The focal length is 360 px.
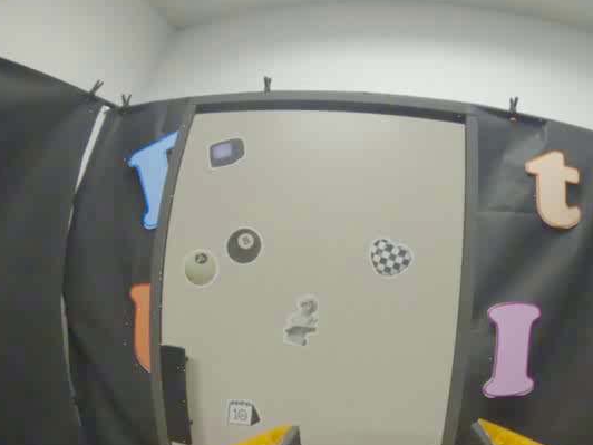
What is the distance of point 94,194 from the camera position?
1208 millimetres

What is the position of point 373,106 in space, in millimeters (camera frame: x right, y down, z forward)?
(92, -178, 442)

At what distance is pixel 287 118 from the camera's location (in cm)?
46.3

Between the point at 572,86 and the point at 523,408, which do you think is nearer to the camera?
the point at 523,408

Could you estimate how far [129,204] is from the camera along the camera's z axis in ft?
3.819

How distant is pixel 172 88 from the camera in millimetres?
1502

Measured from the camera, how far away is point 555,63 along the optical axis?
45.26 inches

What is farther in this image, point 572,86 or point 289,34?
point 289,34

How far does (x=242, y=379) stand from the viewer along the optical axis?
1.292 ft

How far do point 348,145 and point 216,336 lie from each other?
0.311m

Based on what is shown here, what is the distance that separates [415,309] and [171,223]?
0.333 metres

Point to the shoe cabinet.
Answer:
(318, 329)

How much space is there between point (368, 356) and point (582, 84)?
5.348 feet

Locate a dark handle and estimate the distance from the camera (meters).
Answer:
(176,393), 0.406 meters

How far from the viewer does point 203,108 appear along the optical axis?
0.497 m

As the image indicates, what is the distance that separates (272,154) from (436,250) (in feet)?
0.795

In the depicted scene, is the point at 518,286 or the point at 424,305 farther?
the point at 518,286

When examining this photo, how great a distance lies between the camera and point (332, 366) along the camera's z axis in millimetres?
375

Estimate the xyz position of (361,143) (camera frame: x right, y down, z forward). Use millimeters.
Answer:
(76, -114, 432)
